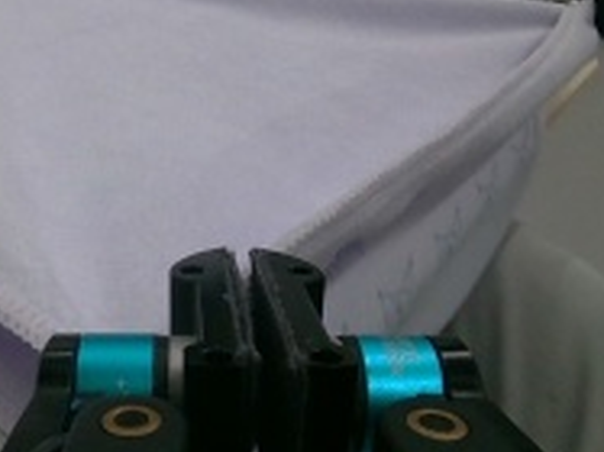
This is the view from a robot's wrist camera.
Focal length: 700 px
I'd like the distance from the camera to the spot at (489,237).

25.5 cm.

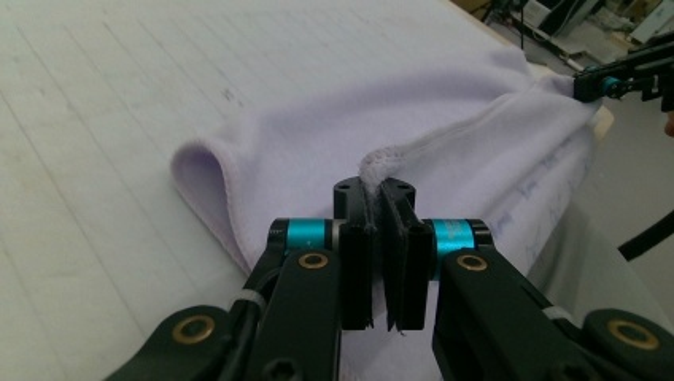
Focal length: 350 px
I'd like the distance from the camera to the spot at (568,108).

29.4 cm.

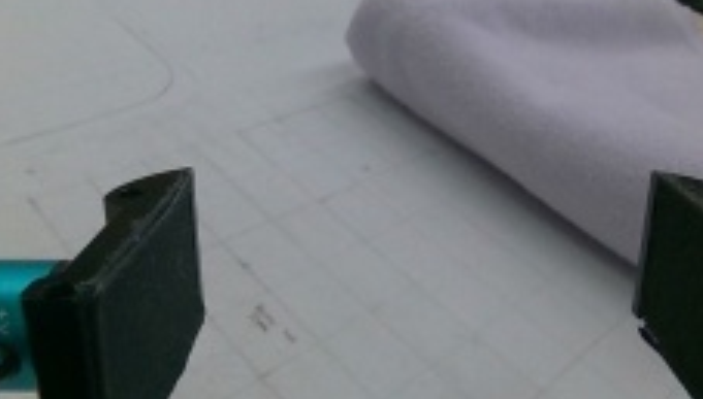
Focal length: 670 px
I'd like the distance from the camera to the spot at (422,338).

19.2 cm.

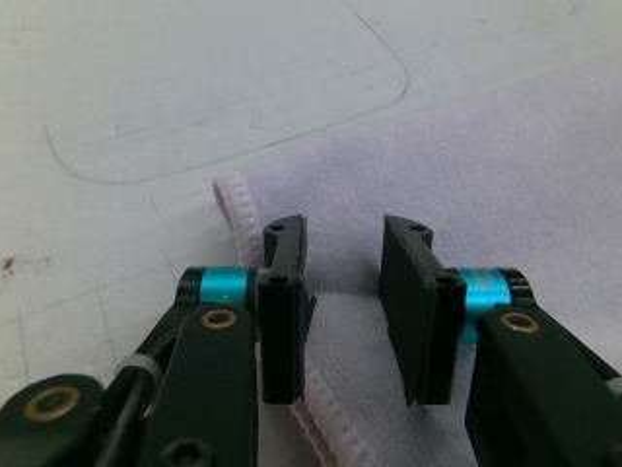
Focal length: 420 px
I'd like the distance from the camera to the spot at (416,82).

18.0 cm.

